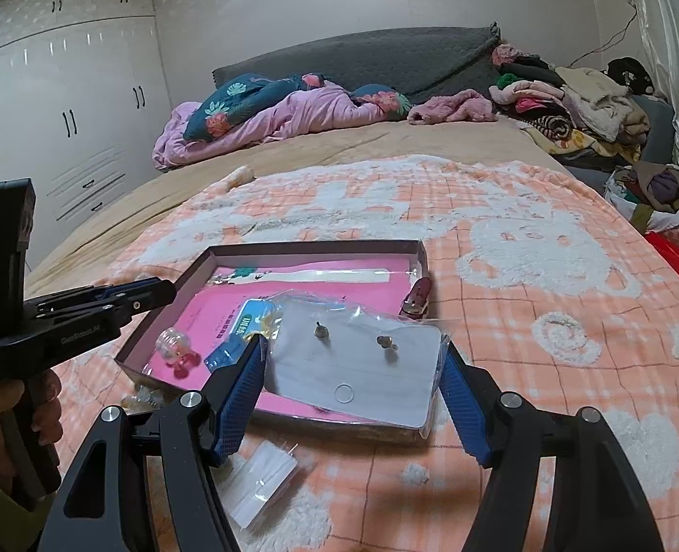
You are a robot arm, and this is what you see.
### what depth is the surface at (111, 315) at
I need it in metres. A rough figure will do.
Approx. 0.13m.

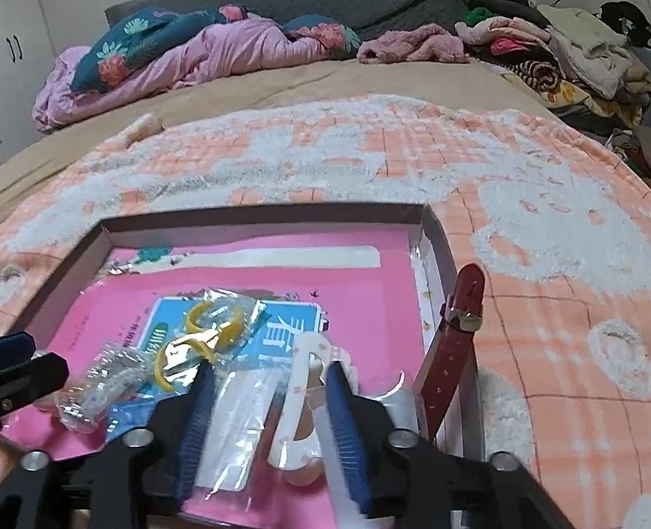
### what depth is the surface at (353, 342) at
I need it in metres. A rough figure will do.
Approx. 0.21m.

